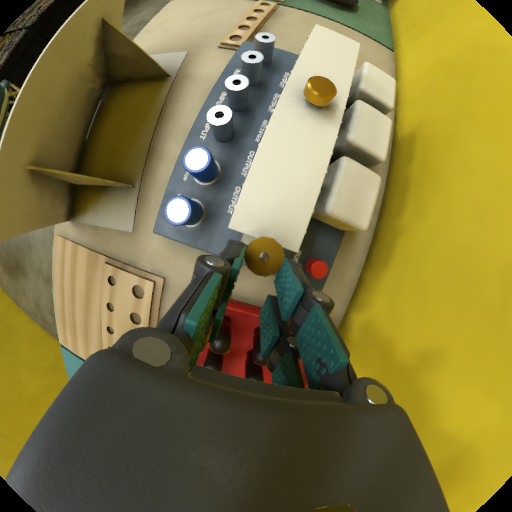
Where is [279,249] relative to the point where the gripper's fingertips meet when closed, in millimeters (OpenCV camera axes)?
(17, -29, 6)

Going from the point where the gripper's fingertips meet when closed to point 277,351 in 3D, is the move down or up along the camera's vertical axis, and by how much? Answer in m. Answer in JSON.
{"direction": "down", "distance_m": 0.026}

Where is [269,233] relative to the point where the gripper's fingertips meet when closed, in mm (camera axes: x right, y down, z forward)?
(13, -43, 44)

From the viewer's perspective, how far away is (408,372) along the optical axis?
17.8 centimetres

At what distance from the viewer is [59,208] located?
24.8cm

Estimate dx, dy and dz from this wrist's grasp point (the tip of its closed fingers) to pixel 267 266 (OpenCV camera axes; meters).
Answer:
(0.010, -0.017, 0.008)

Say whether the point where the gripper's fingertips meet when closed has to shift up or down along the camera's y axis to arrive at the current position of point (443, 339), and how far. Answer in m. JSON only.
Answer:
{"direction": "down", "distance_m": 0.071}

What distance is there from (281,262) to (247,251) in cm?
2.4

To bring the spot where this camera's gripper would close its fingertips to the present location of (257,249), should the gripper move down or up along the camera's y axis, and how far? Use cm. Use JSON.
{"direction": "up", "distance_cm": 2.9}

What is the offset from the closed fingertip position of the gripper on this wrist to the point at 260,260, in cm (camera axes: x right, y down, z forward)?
(0.5, -2.1, 0.7)

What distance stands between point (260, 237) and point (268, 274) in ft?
0.08

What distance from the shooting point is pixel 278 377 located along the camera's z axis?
8.7 centimetres

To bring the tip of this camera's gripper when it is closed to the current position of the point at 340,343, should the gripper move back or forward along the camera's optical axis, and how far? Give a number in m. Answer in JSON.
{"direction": "back", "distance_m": 0.066}

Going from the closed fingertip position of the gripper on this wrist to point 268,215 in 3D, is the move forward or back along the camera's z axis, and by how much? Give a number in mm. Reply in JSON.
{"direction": "forward", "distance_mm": 41}

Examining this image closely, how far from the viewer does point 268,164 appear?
16.1 cm

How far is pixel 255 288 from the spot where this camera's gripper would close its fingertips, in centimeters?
23.3

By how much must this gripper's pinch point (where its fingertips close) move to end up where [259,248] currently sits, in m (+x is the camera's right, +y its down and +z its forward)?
(0.004, -0.029, 0.006)

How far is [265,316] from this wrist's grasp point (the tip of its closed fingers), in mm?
19

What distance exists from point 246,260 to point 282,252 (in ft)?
0.08

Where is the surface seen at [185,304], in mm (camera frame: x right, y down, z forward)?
(-20, 14, 54)
